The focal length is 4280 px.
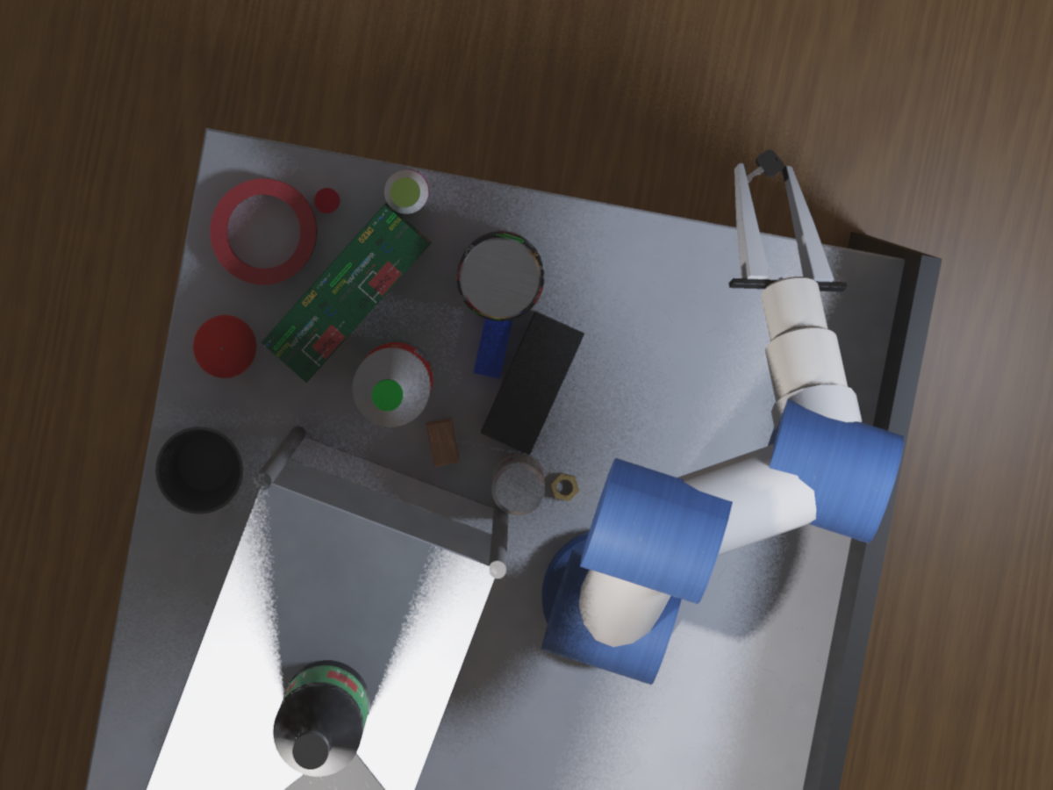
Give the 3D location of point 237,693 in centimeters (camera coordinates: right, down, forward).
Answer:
(-25.7, 26.6, 380.7)

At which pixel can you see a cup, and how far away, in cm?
(199, 470), 438.4 cm

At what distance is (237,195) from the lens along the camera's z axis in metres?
4.346

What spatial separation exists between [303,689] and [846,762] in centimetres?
166.3

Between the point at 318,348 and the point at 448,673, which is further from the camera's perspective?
the point at 318,348

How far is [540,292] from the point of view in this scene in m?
4.257

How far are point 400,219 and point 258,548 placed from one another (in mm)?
582

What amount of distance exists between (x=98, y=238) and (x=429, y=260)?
33.98 inches

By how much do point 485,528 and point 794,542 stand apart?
12.52 inches

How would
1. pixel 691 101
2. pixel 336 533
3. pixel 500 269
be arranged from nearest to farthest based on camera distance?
pixel 336 533 → pixel 500 269 → pixel 691 101

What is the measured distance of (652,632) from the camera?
4.147 m

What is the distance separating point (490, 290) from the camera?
423.7 centimetres

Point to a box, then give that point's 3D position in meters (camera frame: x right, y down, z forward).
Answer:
(532, 383), at (0.006, -0.012, 4.341)

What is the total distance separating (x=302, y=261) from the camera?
171.27 inches

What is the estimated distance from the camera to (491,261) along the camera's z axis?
4.235m

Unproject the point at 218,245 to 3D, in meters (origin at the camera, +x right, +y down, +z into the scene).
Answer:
(-0.314, -0.152, 4.349)

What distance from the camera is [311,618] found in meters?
3.802

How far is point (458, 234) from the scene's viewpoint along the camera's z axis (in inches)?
172.15

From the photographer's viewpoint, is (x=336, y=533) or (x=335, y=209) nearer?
(x=336, y=533)
